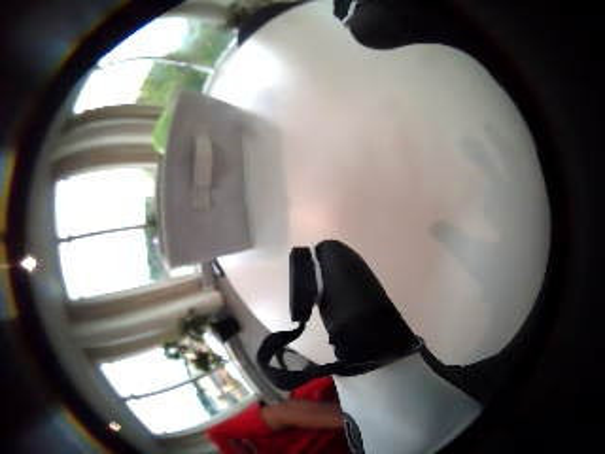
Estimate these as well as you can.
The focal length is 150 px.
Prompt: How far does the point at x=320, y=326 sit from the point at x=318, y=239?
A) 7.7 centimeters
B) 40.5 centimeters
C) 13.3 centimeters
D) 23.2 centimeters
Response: C)

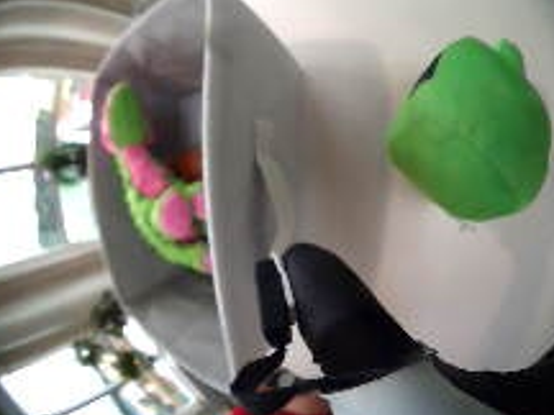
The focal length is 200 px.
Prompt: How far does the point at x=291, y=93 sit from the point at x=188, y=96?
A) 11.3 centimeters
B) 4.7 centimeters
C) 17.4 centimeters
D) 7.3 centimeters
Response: C)

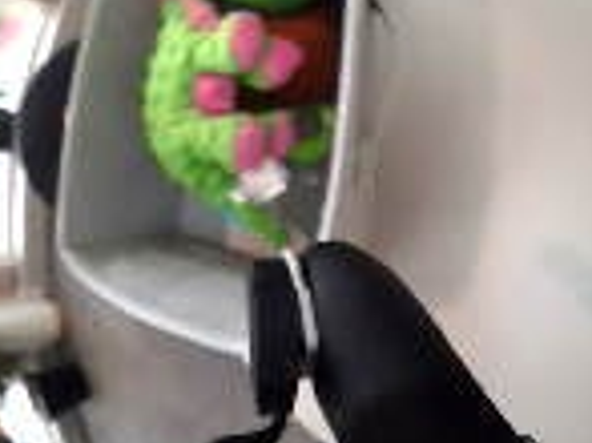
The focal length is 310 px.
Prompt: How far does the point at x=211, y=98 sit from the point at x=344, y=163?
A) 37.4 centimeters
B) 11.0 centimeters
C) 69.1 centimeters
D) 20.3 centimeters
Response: B)

